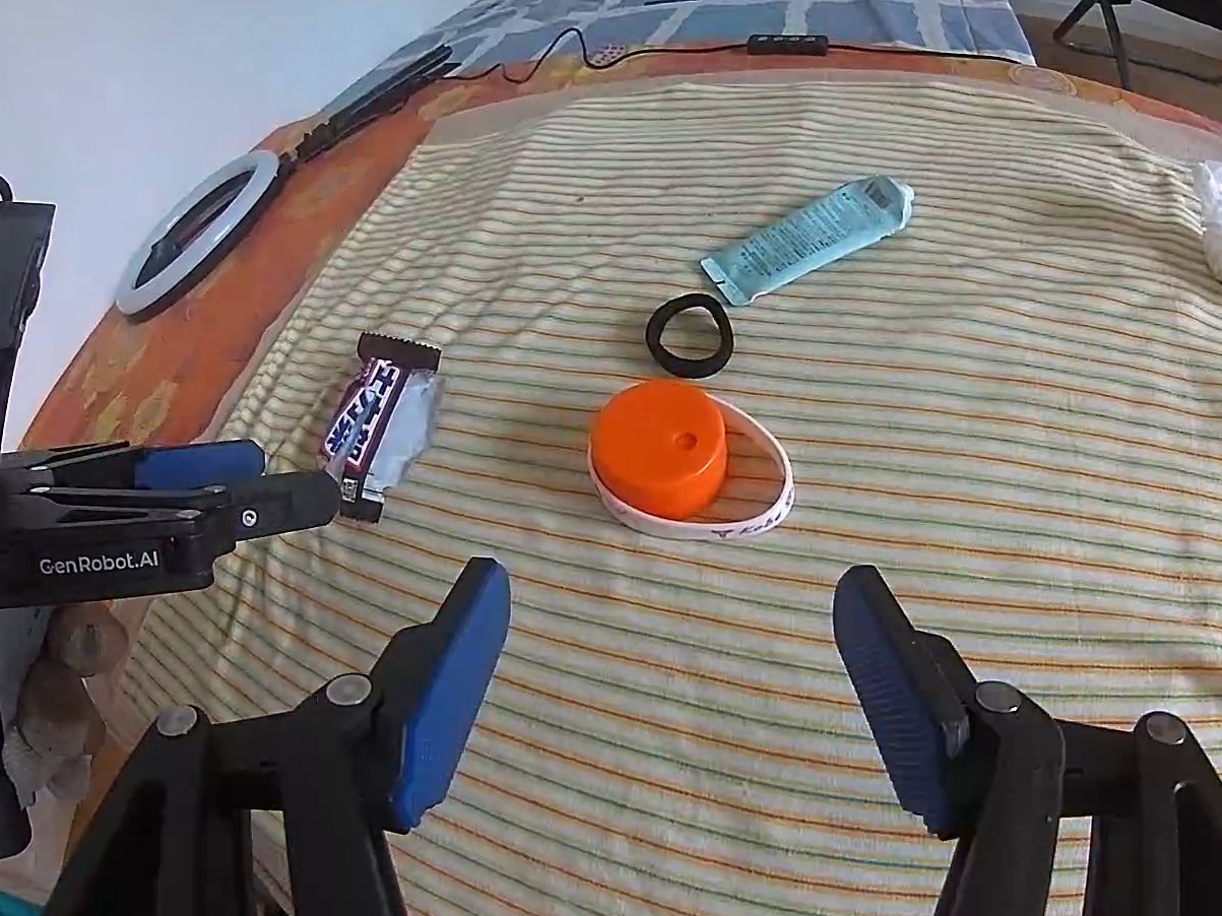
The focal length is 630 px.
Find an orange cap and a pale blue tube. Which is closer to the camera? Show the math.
Orange cap: at (661, 434), depth ≈ 20.2 cm
Pale blue tube: at (871, 209), depth ≈ 26.5 cm
Depths: 20.2 < 26.5
Answer: orange cap
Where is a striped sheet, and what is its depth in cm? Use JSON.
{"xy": [1023, 406], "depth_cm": 20.1}
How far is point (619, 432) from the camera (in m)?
0.205
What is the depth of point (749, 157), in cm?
32.0
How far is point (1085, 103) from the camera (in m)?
0.314
